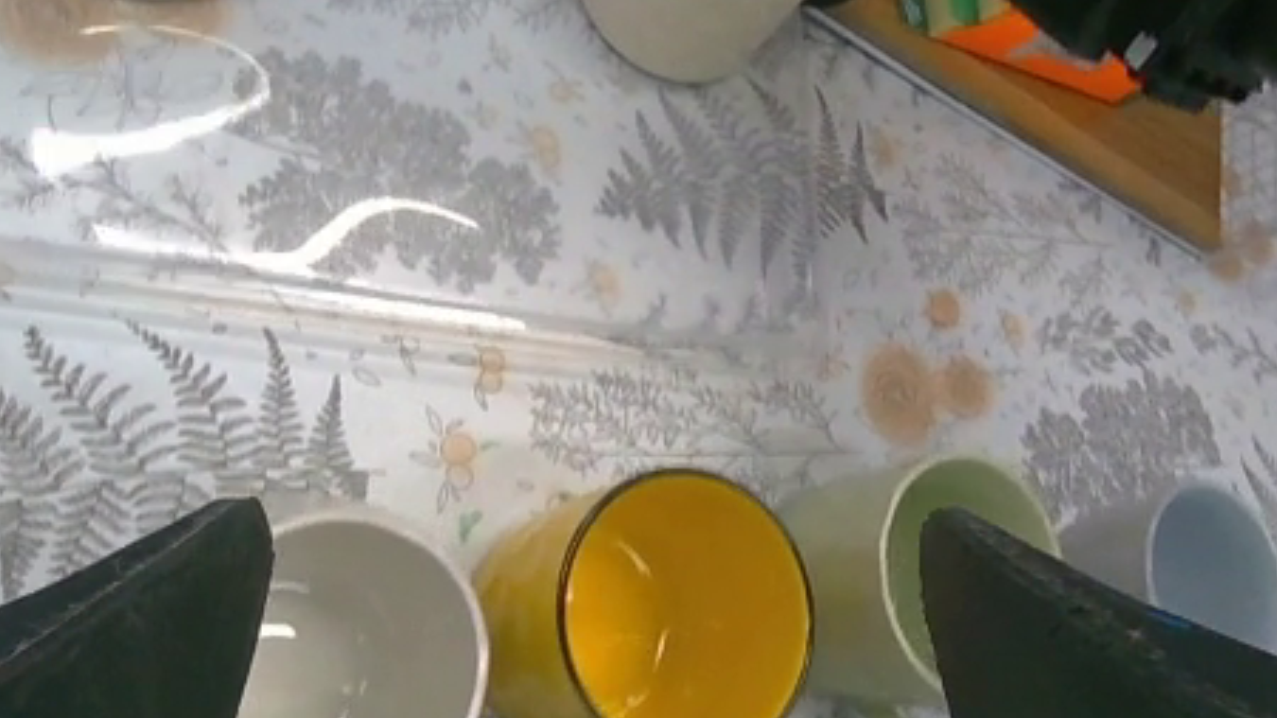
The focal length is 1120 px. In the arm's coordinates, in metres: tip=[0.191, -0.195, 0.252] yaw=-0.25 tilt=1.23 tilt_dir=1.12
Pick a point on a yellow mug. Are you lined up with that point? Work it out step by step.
Yellow mug: at (645, 608)
Going straight down, the gripper lands at: (219, 647)
Gap right in the image ≈ 0.141 m
Gap up in the image ≈ 0.018 m
Image right, in the arm's axes = (cos(yaw), sin(yaw)) = (cos(-0.25), sin(-0.25)) = (0.969, -0.247)
Image up, in the arm's axes = (-sin(yaw), cos(yaw)) = (0.247, 0.969)
Move = gap right * image right + gap up * image up = 0.141 * (0.969, -0.247) + 0.018 * (0.247, 0.969) = (0.141, -0.017) m
Target = tip + move = (0.191, -0.195) + (0.141, -0.017) = (0.332, -0.212) m
Length of the move = sqrt(0.141^2 + (-0.017)^2) = 0.142 m
Lined up (within 0.02 m)? 0.142 >= 0.02, so no
